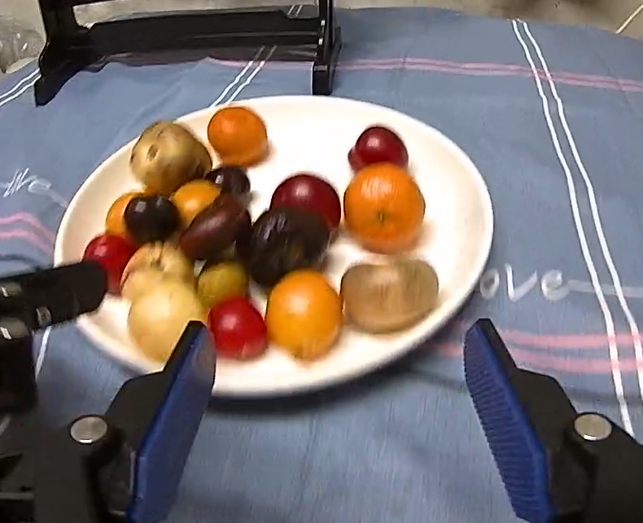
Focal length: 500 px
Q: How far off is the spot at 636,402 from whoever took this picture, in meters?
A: The camera is 0.194m from the spot at 636,402.
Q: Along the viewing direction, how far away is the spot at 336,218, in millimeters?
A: Roughly 276mm from the viewpoint.
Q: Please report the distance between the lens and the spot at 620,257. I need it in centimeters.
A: I'd say 25.9cm.
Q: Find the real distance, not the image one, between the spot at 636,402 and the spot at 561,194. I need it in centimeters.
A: About 15.9cm.
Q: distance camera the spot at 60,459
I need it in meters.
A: The camera is 0.069m from the spot at 60,459.
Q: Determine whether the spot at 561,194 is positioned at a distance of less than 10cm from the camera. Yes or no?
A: no
